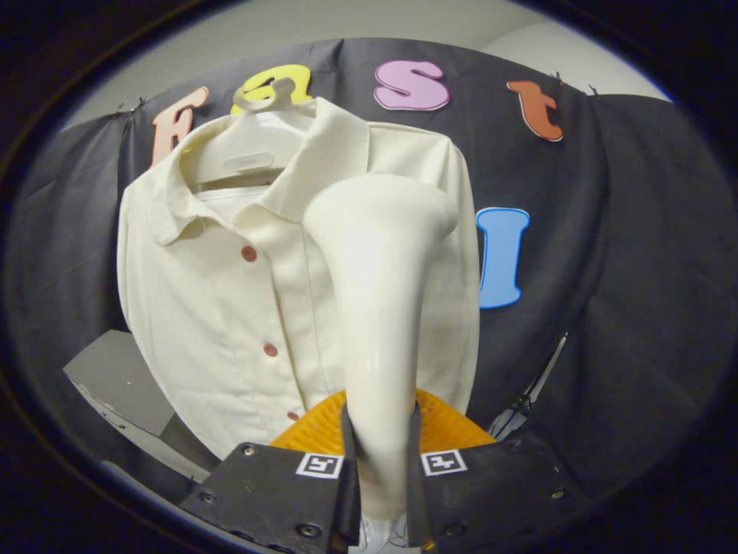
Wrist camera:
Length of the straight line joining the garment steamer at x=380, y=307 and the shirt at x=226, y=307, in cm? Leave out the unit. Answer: 18
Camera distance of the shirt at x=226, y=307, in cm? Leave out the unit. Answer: 21
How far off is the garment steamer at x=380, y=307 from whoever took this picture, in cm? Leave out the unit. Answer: 10
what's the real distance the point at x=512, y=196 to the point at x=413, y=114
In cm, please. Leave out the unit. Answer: 34
